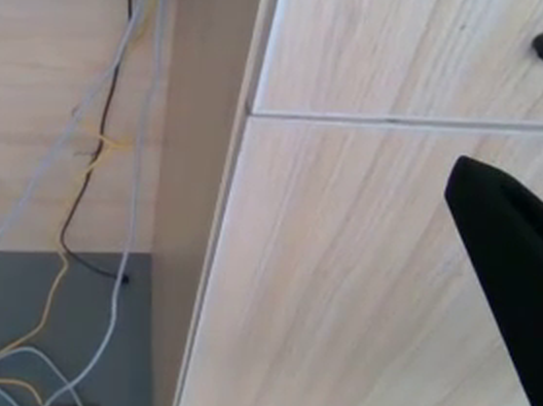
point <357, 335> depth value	0.63 m.
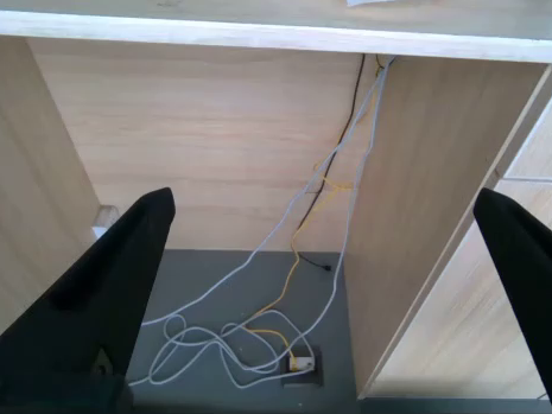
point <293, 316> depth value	1.19 m.
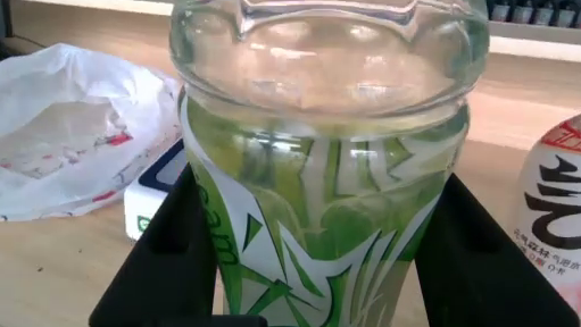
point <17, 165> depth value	0.48 m.
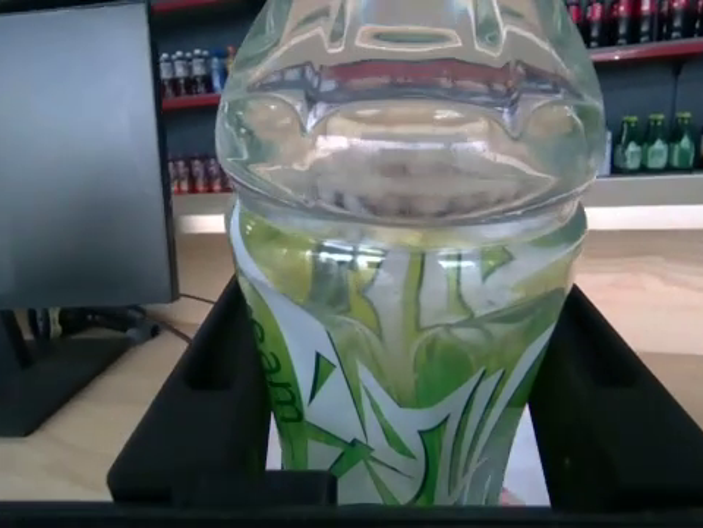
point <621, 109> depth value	1.65 m.
